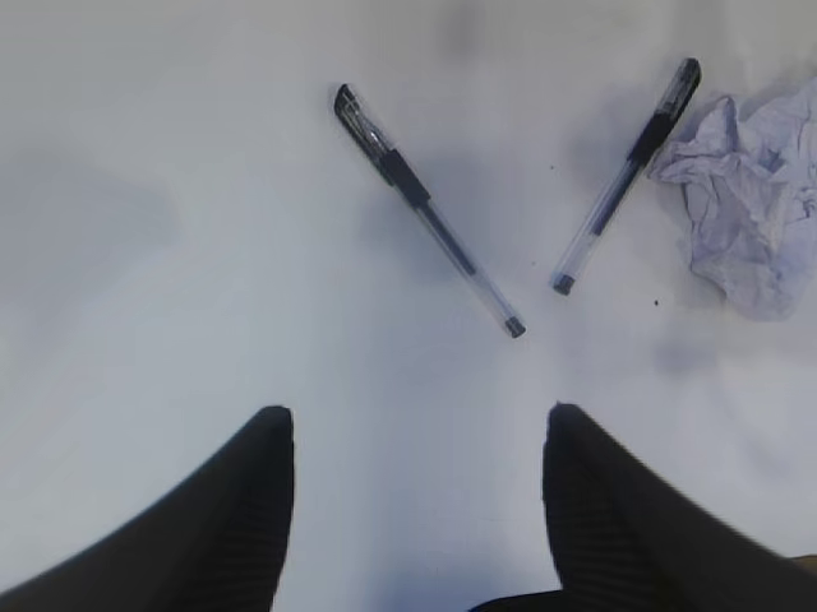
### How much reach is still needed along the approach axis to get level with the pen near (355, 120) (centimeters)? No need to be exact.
21 cm in the pointing direction.

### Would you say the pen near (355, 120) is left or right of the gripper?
Easy: left.

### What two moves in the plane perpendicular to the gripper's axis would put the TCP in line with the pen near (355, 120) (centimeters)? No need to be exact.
Move the gripper 3 cm left and 4 cm up.

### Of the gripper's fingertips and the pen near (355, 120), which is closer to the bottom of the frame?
The gripper's fingertips are closer to the bottom edge than the pen near (355, 120).

